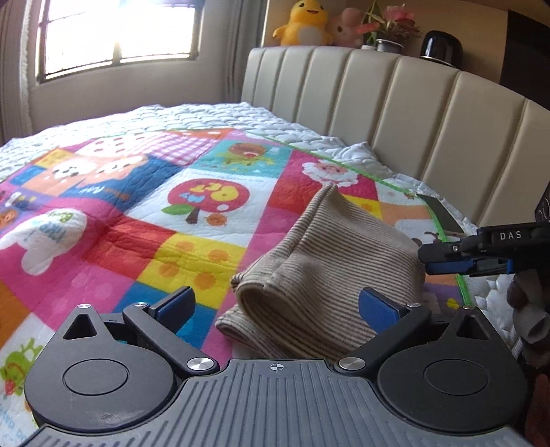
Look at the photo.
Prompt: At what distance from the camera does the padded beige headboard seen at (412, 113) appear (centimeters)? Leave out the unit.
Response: 54.1

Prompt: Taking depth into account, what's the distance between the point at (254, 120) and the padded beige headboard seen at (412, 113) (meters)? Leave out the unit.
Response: 0.548

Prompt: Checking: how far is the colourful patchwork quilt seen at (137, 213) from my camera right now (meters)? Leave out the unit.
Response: 0.327

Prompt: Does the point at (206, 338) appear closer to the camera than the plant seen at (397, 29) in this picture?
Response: yes

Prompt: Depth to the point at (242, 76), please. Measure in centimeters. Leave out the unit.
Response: 177.9

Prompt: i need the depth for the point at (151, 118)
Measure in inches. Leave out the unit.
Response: 33.3

